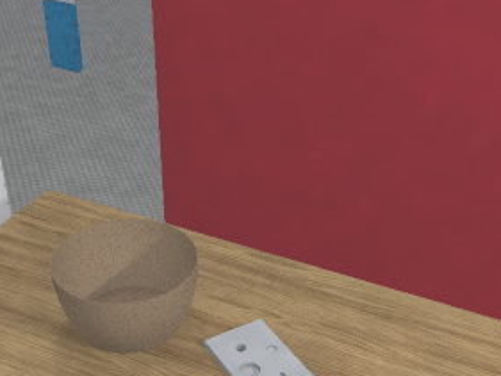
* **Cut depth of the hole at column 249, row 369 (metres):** 0.007
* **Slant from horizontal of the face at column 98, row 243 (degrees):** 83
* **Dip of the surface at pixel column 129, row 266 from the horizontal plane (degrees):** 71
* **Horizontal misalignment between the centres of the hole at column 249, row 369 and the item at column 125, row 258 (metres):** 0.164
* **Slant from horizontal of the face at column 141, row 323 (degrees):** 80
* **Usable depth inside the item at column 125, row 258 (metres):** 0.084
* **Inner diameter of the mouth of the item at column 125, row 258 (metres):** 0.155
